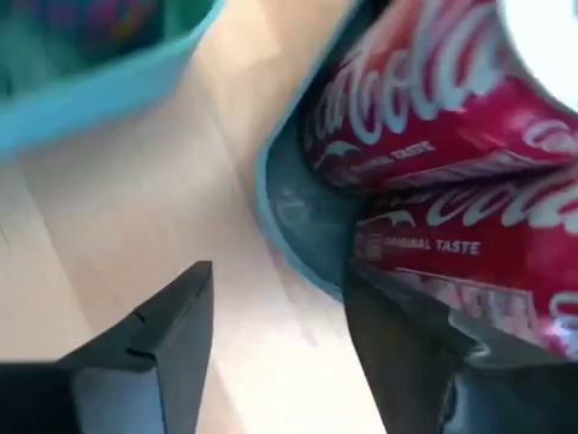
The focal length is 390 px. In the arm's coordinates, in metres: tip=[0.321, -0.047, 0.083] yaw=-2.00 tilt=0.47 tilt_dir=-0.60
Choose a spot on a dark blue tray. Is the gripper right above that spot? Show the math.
Dark blue tray: at (284, 229)
Spot straight below the gripper: (249, 271)
Gap right in the image ≈ 0.018 m
Gap up in the image ≈ 0.021 m
Image right, in the arm's axes = (cos(yaw), sin(yaw)) = (cos(-2.00), sin(-2.00)) = (-0.416, -0.909)
Image up, in the arm's axes = (-sin(yaw), cos(yaw)) = (0.909, -0.416)
Move = gap right × image right + gap up × image up = 0.018 × (-0.416, -0.909) + 0.021 × (0.909, -0.416) = (0.012, -0.025) m
Goal = tip + move = (0.321, -0.047) + (0.012, -0.025) = (0.333, -0.072) m
Distance to move = √(0.012² + (-0.025)²) = 0.028 m
Lined up (within 0.02 m)? 0.028 ≥ 0.02, so no
